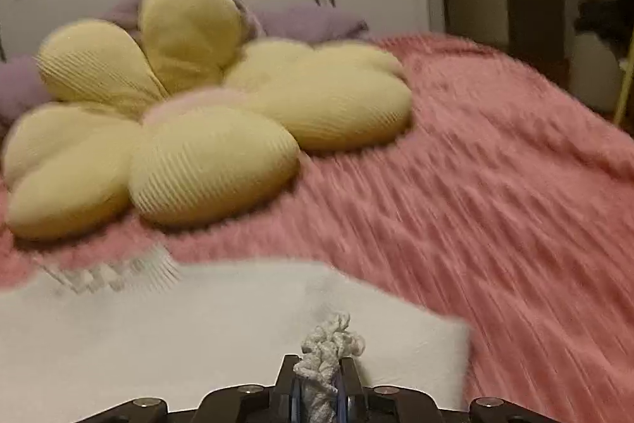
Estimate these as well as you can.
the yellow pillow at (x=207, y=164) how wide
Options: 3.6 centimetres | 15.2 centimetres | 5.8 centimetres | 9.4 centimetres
15.2 centimetres
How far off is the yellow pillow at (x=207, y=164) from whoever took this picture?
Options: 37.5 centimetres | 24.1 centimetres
37.5 centimetres
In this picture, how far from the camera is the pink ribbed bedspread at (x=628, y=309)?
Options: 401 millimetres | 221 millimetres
221 millimetres
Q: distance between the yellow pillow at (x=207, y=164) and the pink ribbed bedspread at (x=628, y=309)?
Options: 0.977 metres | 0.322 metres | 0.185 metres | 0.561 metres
0.322 metres
